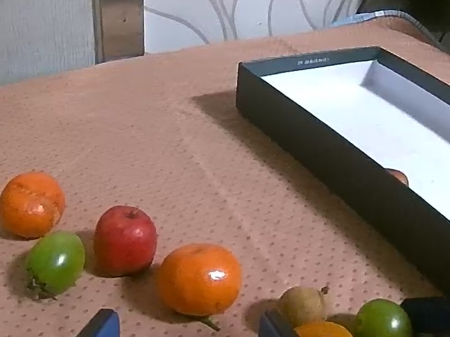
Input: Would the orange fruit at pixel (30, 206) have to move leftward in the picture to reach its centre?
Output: no
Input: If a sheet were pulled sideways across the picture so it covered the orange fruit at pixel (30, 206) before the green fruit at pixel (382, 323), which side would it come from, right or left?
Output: left
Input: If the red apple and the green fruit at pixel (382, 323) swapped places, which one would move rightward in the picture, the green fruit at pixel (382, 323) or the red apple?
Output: the red apple
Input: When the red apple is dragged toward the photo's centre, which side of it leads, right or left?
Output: right
